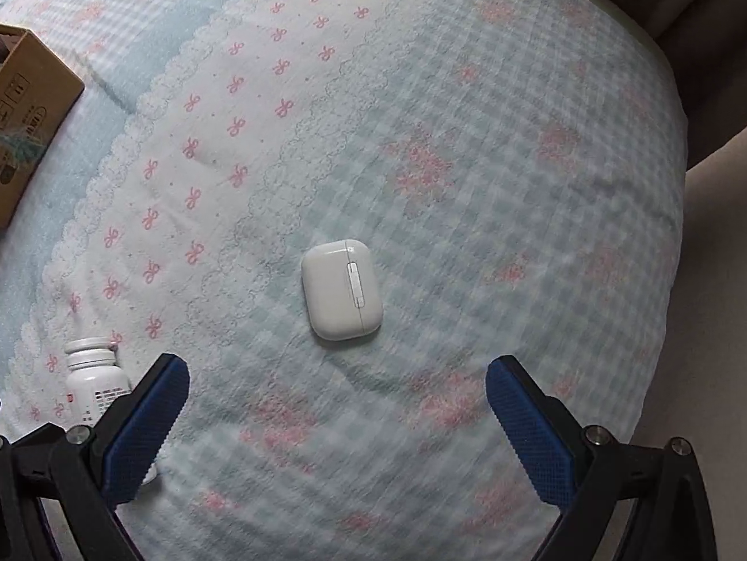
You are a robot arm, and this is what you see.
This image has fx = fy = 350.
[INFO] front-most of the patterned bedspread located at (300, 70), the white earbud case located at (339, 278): white earbud case
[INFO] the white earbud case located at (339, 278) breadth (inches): 1.7
